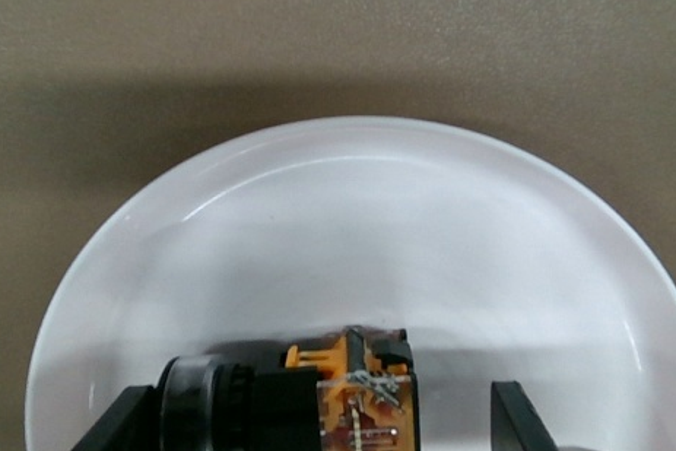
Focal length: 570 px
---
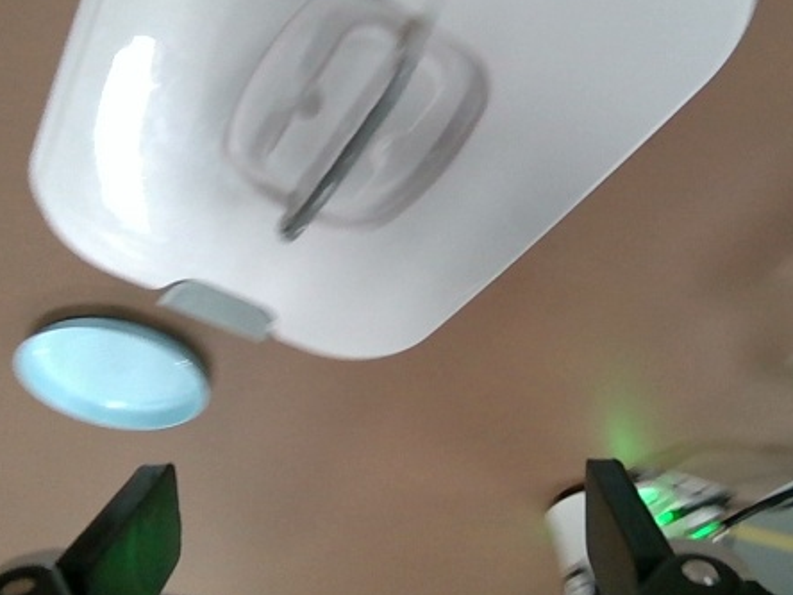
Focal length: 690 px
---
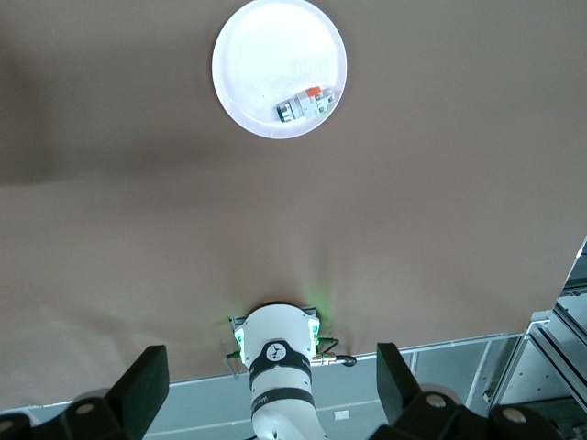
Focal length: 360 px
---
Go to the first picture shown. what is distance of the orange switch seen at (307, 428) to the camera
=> It's about 139 millimeters away.
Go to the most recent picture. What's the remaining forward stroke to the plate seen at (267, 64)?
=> I'd say 356 millimeters.
